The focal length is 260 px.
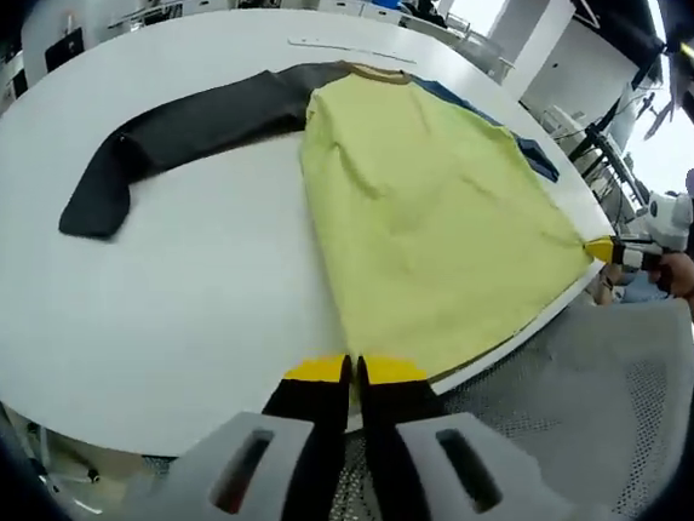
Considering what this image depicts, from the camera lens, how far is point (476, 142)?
299 millimetres

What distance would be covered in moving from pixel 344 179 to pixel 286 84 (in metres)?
0.176

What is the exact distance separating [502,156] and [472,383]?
0.315 metres

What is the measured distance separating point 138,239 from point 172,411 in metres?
0.119

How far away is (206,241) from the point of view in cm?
15.4

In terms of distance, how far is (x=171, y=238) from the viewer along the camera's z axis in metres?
0.148

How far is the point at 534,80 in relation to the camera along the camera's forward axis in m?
2.957

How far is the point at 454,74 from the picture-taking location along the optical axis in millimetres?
491

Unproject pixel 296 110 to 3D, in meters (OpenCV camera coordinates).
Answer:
(-0.053, -0.152, 0.225)

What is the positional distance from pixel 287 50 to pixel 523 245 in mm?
473

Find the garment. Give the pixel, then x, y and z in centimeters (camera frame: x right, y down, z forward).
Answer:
(436,223), at (7.4, -3.0, 20.1)

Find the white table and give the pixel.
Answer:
(170, 314)

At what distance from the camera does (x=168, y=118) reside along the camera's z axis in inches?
7.39

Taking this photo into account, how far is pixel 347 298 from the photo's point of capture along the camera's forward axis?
0.510ft

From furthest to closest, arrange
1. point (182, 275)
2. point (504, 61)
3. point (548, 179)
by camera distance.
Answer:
point (504, 61), point (548, 179), point (182, 275)

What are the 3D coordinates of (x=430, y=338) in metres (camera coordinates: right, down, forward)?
(0.053, 0.050, 0.152)

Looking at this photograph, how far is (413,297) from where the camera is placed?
16.3 cm

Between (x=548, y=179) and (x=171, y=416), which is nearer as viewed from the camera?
(x=171, y=416)

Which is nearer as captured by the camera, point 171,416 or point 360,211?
point 171,416
